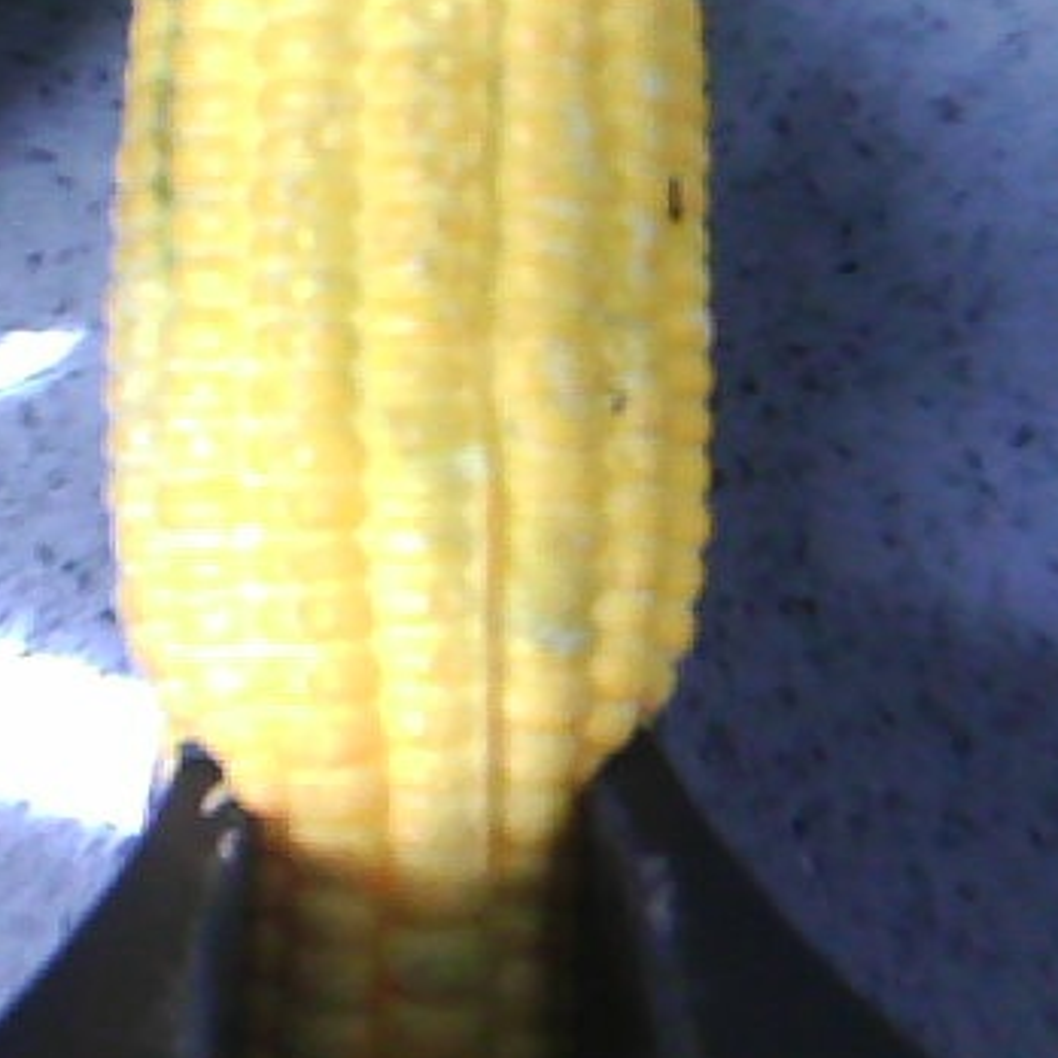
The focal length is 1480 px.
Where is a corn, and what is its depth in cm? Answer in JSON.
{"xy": [408, 323], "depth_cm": 9.7}
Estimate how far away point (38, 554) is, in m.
0.180
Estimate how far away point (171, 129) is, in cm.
10.5
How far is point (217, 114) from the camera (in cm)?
10.2
